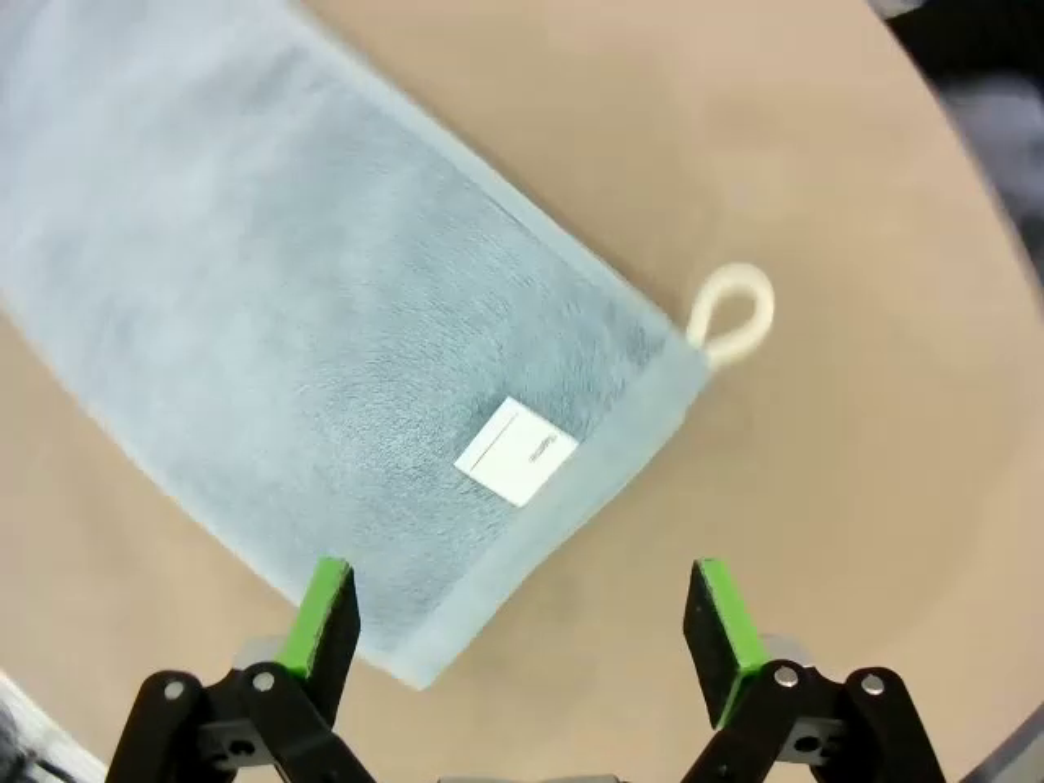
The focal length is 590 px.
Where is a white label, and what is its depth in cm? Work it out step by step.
Position in the image: (516, 451)
Endpoints: (488, 489), (544, 419)
Apparent size = √((544 − 488)² + (489 − 419)²) = 90 px
Real size ≈ 3.3 cm
Depth = focal length × real size / apparent size = 590 × 3.3 / 90 = 21.6 cm
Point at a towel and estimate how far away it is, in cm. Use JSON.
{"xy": [309, 310], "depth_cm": 19.6}
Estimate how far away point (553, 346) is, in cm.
20.1
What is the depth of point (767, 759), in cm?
7.5
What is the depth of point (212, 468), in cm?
21.1
